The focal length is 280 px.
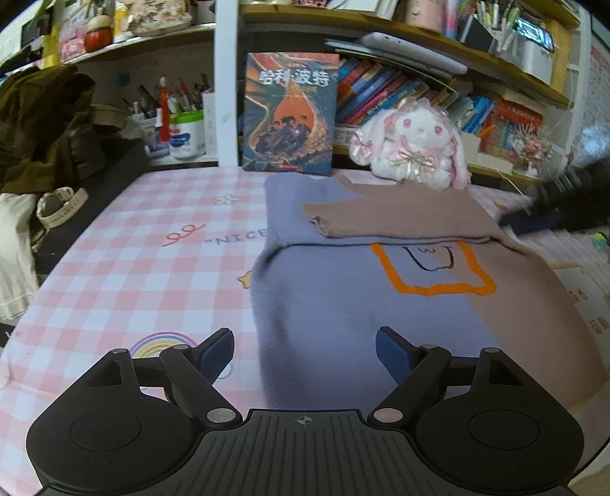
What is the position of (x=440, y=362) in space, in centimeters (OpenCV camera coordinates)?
(4.5, 3.3, 8.4)

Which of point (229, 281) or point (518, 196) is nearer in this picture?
point (229, 281)

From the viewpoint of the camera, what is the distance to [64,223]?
30.1 cm

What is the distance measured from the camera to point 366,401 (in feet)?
0.565

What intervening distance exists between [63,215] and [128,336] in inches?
10.08

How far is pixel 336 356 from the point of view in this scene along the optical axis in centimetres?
19.9

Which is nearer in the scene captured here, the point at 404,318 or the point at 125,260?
the point at 404,318

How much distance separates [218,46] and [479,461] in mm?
580

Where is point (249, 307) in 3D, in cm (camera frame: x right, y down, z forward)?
(-4.9, 3.8, 24.5)

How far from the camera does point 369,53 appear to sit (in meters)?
0.457

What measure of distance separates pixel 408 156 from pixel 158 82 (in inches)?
27.36

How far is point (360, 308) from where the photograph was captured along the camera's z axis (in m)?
0.240

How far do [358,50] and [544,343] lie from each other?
0.584 meters

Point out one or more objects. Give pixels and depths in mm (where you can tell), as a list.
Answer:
- book (292,111): 457 mm
- white plush rabbit (415,145): 469 mm
- dark olive garment (41,126)
- pale watch (61,205)
- orange outlined square (431,271): 287 mm
- pink-checked cloth (133,267): 274 mm

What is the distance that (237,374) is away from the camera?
191 mm

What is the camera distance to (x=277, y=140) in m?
0.482

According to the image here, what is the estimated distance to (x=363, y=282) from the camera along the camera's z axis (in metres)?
0.269

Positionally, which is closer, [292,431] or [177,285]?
[292,431]
